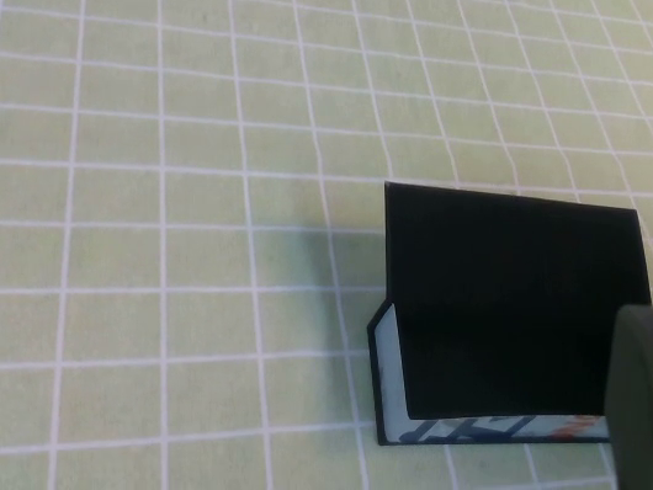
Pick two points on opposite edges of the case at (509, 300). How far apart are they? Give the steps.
Real size ≈ 13.7 cm
Edge pixels: (494, 442), (521, 197)
Size in pixels = √((521 - 494)² + (442 - 197)²) = 246 px
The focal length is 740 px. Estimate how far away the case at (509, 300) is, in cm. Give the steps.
Distance = focal length × real size / size in pixels = 740 × 13.7 / 246 = 41.2 cm
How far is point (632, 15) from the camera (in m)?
0.684
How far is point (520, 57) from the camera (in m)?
0.609
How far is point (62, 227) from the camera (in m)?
0.406
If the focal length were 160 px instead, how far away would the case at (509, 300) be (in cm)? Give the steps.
Distance = focal length × real size / size in pixels = 160 × 13.7 / 246 = 8.9 cm
